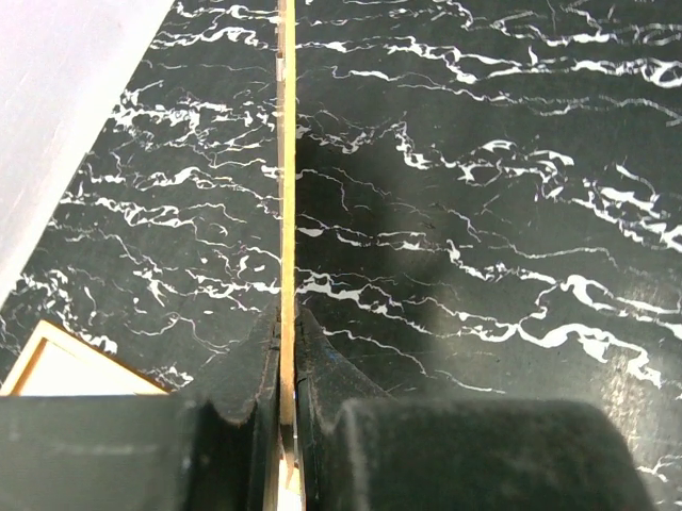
- measured depth of the point at <209, 112>: 56.9 centimetres
- the point at <327, 36> distance to camera: 56.4 centimetres
- the point at <74, 169> depth value: 59.4 centimetres
- point-to-point distance the point at <394, 339>–the point at <427, 201>: 13.5 centimetres
- farther one between the point at <518, 341> and the point at <427, 201>: the point at <427, 201>
- depth reading for the point at <110, 52>: 62.0 centimetres
- the point at <394, 339> distance to camera: 40.6 centimetres
- dist the point at <74, 169> to the point at <209, 112>: 20.9 centimetres
